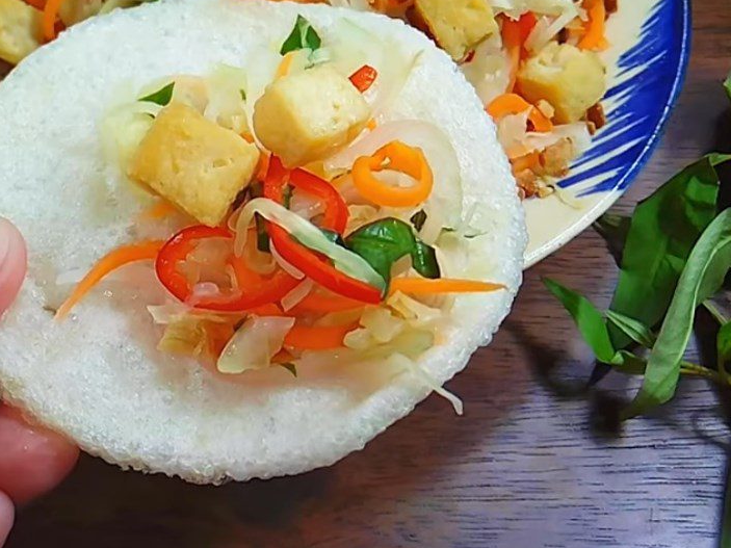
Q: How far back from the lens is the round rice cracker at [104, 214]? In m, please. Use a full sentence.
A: The estimated depth of the round rice cracker at [104, 214] from the camera is 0.264 m.
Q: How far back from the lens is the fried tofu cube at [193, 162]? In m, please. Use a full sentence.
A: The estimated depth of the fried tofu cube at [193, 162] from the camera is 0.241 m.
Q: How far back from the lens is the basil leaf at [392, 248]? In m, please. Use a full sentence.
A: The estimated depth of the basil leaf at [392, 248] from the camera is 0.237 m.
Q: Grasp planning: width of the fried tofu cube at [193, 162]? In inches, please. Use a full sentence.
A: The width across the fried tofu cube at [193, 162] works out to 0.7 in.
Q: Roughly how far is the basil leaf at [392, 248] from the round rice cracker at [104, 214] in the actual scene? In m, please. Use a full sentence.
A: The basil leaf at [392, 248] and the round rice cracker at [104, 214] sit about 0.056 m from each other.
